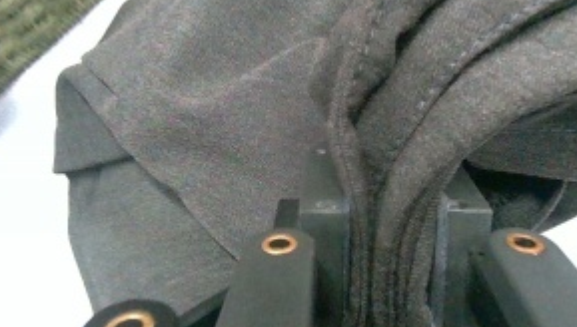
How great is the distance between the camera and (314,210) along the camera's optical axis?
7.7 cm

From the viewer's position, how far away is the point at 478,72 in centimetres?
7.0

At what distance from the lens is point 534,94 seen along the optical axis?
0.064 metres

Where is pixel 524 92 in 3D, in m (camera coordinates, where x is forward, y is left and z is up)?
(0.064, -0.037, 0.011)

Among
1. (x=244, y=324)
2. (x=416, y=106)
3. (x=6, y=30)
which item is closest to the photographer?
(x=244, y=324)

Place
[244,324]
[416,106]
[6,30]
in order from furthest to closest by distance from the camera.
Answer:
[6,30] > [416,106] > [244,324]

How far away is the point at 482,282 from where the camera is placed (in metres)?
0.067

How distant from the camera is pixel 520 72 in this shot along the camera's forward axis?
0.216 feet

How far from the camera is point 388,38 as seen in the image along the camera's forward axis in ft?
0.263

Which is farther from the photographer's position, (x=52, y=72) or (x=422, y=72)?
(x=52, y=72)

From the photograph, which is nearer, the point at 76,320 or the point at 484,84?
the point at 484,84

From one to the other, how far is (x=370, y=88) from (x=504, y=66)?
2.5cm

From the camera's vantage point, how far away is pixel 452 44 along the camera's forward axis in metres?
0.073

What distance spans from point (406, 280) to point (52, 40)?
28.5cm

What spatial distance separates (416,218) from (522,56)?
3.2 cm

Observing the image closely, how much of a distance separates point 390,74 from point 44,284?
202mm

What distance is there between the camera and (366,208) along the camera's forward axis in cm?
8.1

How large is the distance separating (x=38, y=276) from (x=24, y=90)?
121mm

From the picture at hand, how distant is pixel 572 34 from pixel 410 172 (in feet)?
0.113

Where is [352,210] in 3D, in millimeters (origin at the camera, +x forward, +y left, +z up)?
(80, -12, -9)

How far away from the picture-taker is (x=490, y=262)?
2.55 inches

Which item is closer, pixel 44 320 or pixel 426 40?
pixel 426 40

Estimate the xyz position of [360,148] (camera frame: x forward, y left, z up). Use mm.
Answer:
(85, -14, 3)
